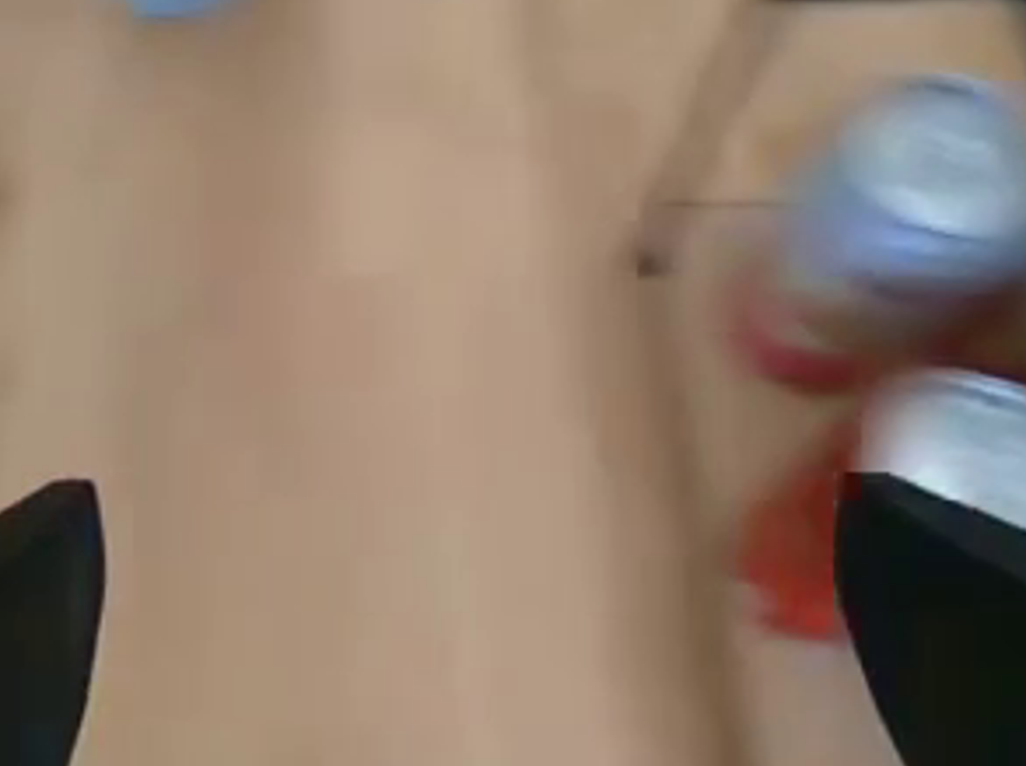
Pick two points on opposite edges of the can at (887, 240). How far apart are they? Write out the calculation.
Real size ≈ 6.2 cm
Edge pixels: (817, 170), (963, 316)
Size in the image = √((963 - 817)² + (316 - 170)²) = 206 px
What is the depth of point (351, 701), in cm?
42.7
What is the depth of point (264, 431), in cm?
46.6
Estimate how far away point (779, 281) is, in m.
0.375
